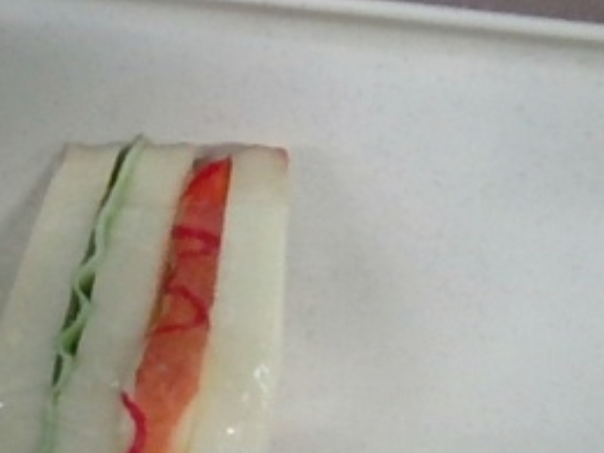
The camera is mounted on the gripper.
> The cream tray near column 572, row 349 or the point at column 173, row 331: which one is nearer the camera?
The point at column 173, row 331.
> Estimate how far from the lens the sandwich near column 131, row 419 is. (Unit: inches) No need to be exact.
5 in.
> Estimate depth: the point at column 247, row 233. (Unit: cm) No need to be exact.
15 cm.
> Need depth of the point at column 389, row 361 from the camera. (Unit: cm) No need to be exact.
21 cm.
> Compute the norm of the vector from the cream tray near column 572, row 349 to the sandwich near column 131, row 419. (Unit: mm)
123 mm.
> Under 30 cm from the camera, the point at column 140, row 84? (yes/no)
Yes.
